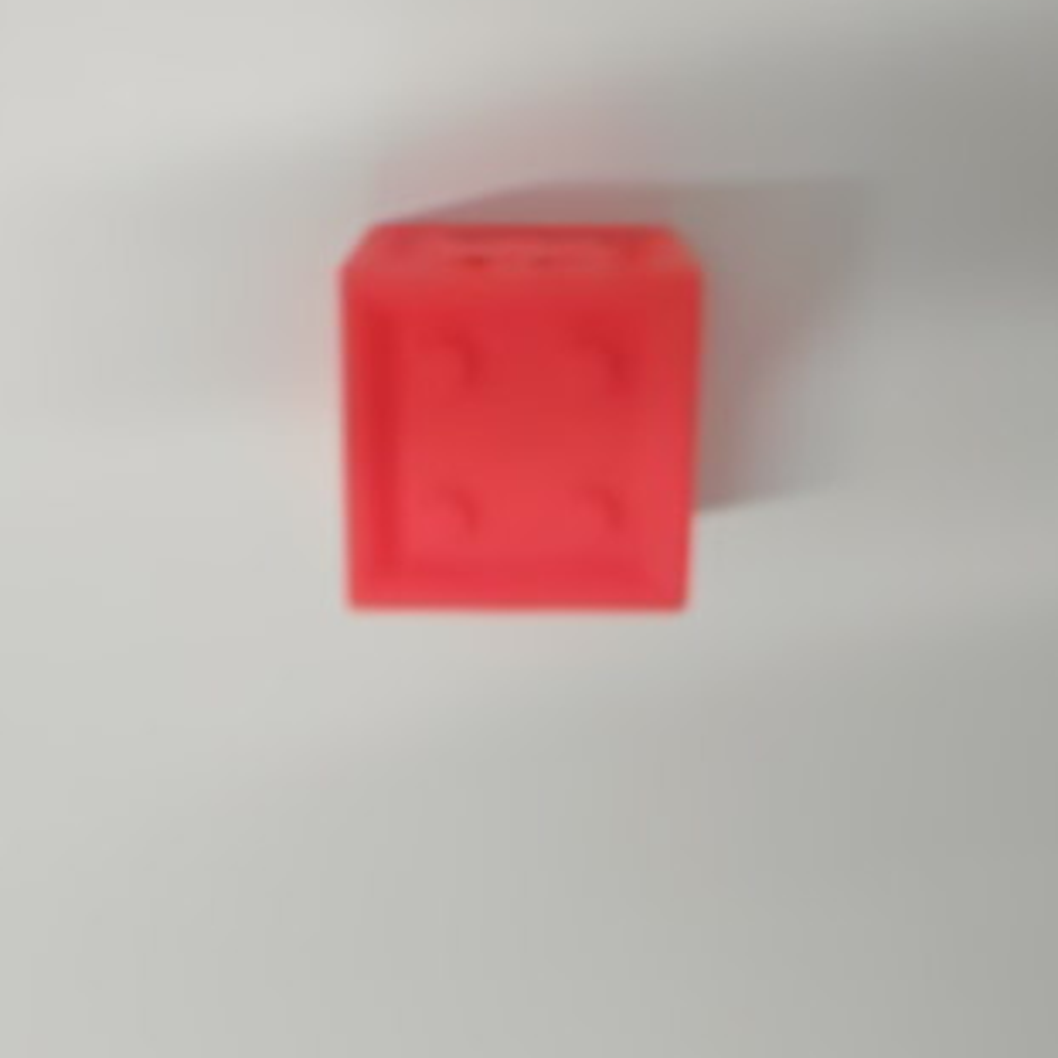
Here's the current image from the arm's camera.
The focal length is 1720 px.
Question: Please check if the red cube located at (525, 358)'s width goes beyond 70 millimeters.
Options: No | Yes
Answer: No

